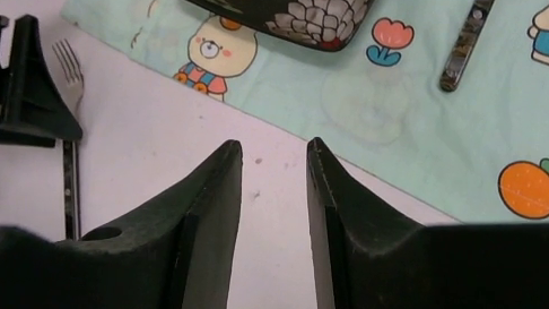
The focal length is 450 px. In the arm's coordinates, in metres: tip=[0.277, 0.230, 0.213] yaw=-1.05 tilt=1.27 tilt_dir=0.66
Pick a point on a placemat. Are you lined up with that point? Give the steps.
Placemat: at (526, 144)
Spot straight below the gripper: (390, 204)
Gap right in the picture ≈ 0.090 m
Gap up in the picture ≈ 0.032 m
Picture right, in the arm's axes = (cos(yaw), sin(yaw)) = (cos(-1.05), sin(-1.05)) = (0.498, -0.867)
Picture up, in the arm's axes = (-sin(yaw), cos(yaw)) = (0.867, 0.498)
Move = gap right · picture right + gap up · picture up = 0.090 · (0.498, -0.867) + 0.032 · (0.867, 0.498) = (0.073, -0.062) m
Goal = tip + move = (0.277, 0.230) + (0.073, -0.062) = (0.350, 0.168) m
Distance to move = √(0.073² + (-0.062)²) = 0.096 m
Lined up (within 0.02 m)? 0.096 ≥ 0.02, so no
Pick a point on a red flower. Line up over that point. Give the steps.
Red flower: at (393, 35)
Spot straight below the gripper: (390, 204)
Gap right in the picture ≈ 0.015 m
Gap up in the picture ≈ 0.123 m
Picture right, in the arm's axes = (cos(yaw), sin(yaw)) = (cos(-1.05), sin(-1.05)) = (0.498, -0.867)
Picture up, in the arm's axes = (-sin(yaw), cos(yaw)) = (0.867, 0.498)
Move = gap right · picture right + gap up · picture up = 0.015 · (0.498, -0.867) + 0.123 · (0.867, 0.498) = (0.114, 0.048) m
Goal = tip + move = (0.277, 0.230) + (0.114, 0.048) = (0.391, 0.278) m
Distance to move = √(0.114² + 0.048²) = 0.124 m
Lined up already (within 0.02 m)? 0.124 ≥ 0.02, so no
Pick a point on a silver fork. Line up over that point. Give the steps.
Silver fork: at (67, 58)
Spot straight below the gripper: (390, 204)
Gap right in the picture ≈ -0.329 m
Gap up in the picture ≈ 0.168 m
Picture right, in the arm's axes = (cos(yaw), sin(yaw)) = (cos(-1.05), sin(-1.05)) = (0.498, -0.867)
Picture up, in the arm's axes = (-sin(yaw), cos(yaw)) = (0.867, 0.498)
Move = gap right · picture right + gap up · picture up = -0.329 · (0.498, -0.867) + 0.168 · (0.867, 0.498) = (-0.018, 0.369) m
Goal = tip + move = (0.277, 0.230) + (-0.018, 0.369) = (0.259, 0.599) m
Distance to move = √((-0.018)² + 0.369²) = 0.369 m
Lined up already (within 0.02 m)? 0.369 ≥ 0.02, so no
